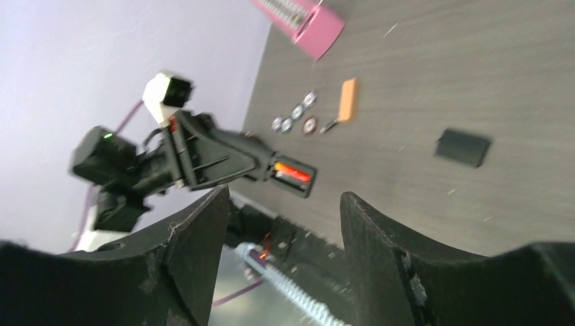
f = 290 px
Which way, and how far, should the hand shift sideways to be centered on the small dark cover seen at x=462, y=146? (Unit: meters)
Answer: right: 0.214 m
How much further along its pointing direction must the tool tip go to reach the level of the small dark cover seen at x=462, y=146? (Unit: meters)
Answer: 0.162 m
